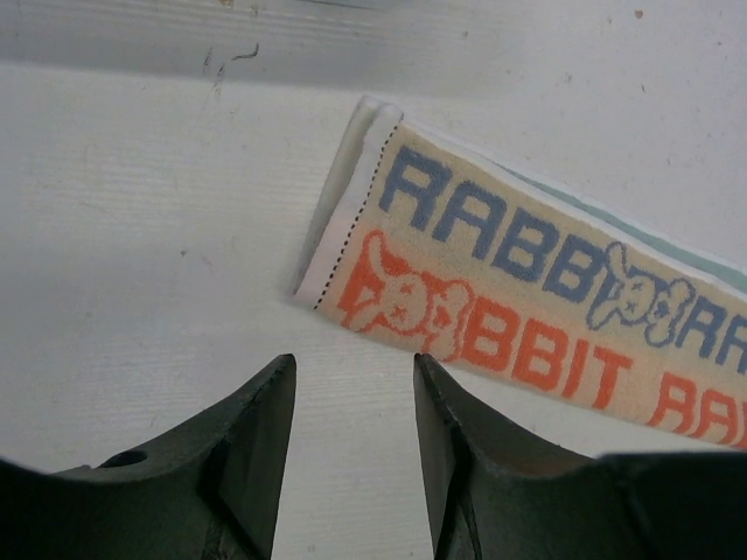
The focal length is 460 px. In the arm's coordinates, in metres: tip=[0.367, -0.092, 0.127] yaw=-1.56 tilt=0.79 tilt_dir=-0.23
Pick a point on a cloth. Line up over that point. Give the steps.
Cloth: pixel (462, 259)
Where the gripper would land: (315, 310)
Error right in the picture ≈ 0.090 m
Error up in the picture ≈ 0.029 m
Picture right, in the arm's axes = (cos(yaw), sin(yaw)) = (cos(-1.56), sin(-1.56)) = (0.011, -1.000)
Picture up, in the arm's axes = (-sin(yaw), cos(yaw)) = (1.000, 0.011)
Move = error right × picture right + error up × picture up = 0.090 × (0.011, -1.000) + 0.029 × (1.000, 0.011) = (0.030, -0.090) m
Target = tip + move = (0.367, -0.092) + (0.030, -0.090) = (0.397, -0.182) m
Length of the move = √(0.030² + (-0.090)²) = 0.095 m
Lined up already (within 0.02 m)? 0.095 ≥ 0.02, so no
